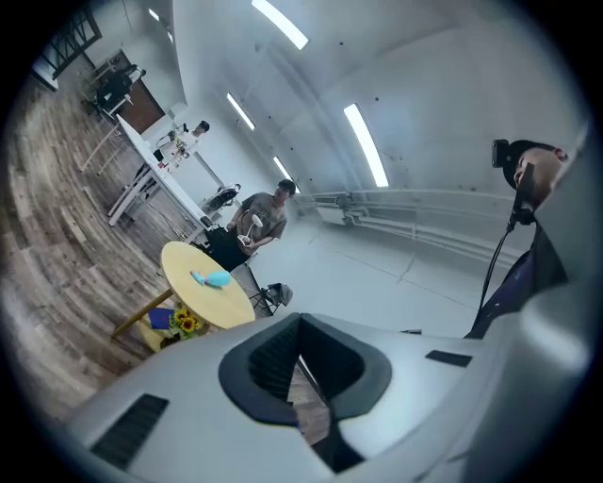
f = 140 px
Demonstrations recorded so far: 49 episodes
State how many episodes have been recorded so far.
49 episodes

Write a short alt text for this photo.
A fisheye view from a gripper shows people in a white-walled room with a wood-look floor and a round table.

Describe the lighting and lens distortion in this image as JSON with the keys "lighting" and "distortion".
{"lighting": "bright overhead strip lights", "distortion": "strong fisheye with dark corners"}

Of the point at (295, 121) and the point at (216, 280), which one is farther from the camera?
point at (295, 121)

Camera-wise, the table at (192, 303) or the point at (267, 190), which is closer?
table at (192, 303)

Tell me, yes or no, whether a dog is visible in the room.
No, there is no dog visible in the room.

